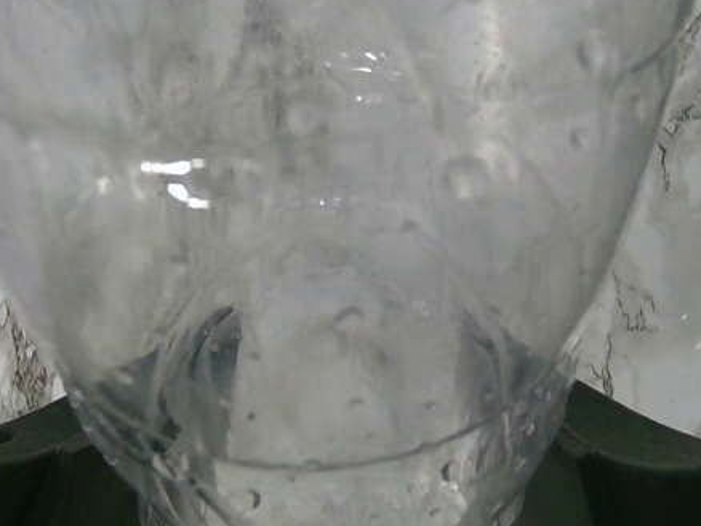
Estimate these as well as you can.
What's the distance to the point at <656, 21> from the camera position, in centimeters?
About 26.8 cm.
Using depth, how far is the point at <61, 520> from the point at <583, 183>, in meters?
Best guess: 0.258 m.
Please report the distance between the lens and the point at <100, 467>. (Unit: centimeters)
Somewhere near 7.9 cm.
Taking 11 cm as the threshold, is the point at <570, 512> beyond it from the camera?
No.
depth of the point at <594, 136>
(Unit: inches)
Close to 10.9 in.
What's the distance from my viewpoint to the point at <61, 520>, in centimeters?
Estimated at 6.8 cm.
